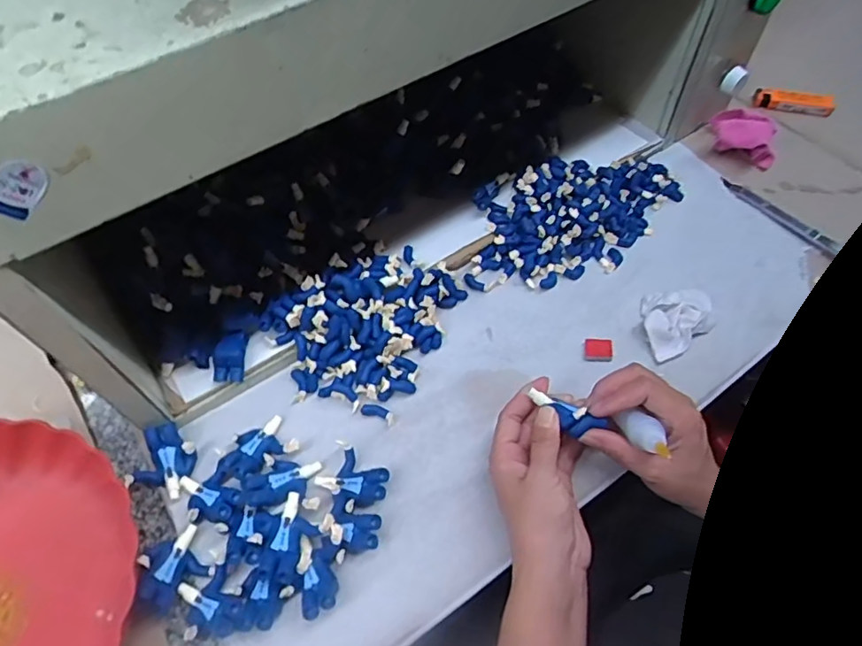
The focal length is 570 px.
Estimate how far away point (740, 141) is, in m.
0.570
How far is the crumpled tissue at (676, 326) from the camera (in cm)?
48.7
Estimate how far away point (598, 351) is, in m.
0.477
